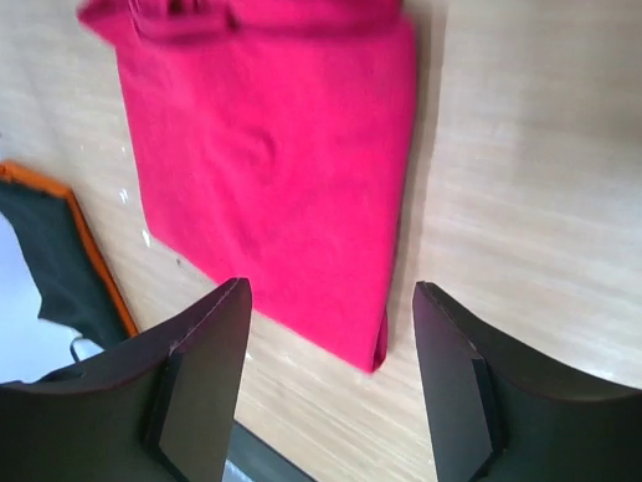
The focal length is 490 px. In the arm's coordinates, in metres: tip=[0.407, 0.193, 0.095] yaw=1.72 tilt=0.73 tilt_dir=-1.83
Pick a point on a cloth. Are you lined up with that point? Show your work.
Cloth: at (266, 47)
Where the gripper would land if lowered vertically: (454, 188)
Error right in the picture ≈ -0.083 m
Error up in the picture ≈ 0.047 m
Picture right, in the arm's axes = (cos(yaw), sin(yaw)) = (cos(1.72), sin(1.72)) = (-0.149, 0.989)
Picture up, in the arm's axes = (-sin(yaw), cos(yaw)) = (-0.989, -0.149)
Move = error right × picture right + error up × picture up = -0.083 × (-0.149, 0.989) + 0.047 × (-0.989, -0.149) = (-0.034, -0.089) m
New position = tip + move = (0.407, 0.193) + (-0.034, -0.089) = (0.373, 0.104) m
Distance to move = √((-0.034)² + (-0.089)²) = 0.095 m
Lined up (within 0.02 m)? 0.095 ≥ 0.02, so no
